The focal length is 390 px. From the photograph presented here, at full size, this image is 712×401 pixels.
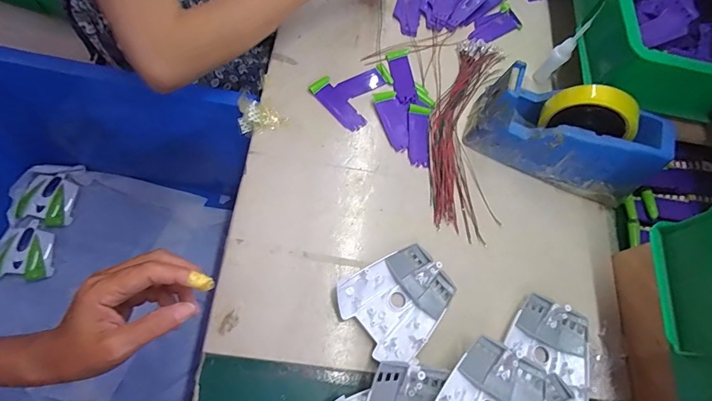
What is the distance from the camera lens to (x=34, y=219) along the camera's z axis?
2.394 ft

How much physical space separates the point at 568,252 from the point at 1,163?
90.2 cm

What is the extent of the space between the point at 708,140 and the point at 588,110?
196 millimetres

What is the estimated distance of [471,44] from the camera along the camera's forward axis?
20.94 inches

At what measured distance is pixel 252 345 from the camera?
371mm

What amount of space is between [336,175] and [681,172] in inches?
17.17

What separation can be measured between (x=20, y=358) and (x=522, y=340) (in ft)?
1.435

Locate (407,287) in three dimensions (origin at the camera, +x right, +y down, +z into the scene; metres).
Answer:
(0.053, 0.091, 0.406)

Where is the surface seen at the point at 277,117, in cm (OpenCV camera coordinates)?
(-9.3, -9.9, 46.5)

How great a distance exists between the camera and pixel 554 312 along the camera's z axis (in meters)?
0.409

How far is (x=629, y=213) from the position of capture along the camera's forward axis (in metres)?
0.481

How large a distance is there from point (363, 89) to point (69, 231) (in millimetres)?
646

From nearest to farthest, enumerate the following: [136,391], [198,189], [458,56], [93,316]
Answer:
[93,316] → [458,56] → [136,391] → [198,189]

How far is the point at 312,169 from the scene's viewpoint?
440 millimetres

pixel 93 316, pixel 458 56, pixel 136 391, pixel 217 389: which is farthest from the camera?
pixel 136 391

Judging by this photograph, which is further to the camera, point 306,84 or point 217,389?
point 306,84

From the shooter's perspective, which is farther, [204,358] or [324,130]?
[324,130]

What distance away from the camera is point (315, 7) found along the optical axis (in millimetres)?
528

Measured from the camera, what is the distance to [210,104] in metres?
0.500

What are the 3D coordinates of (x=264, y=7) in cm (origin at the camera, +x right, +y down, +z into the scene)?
(-9.9, -20.8, 42.1)

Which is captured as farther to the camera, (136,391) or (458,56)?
(136,391)

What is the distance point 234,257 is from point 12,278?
1.895ft

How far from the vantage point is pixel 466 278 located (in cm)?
42.7
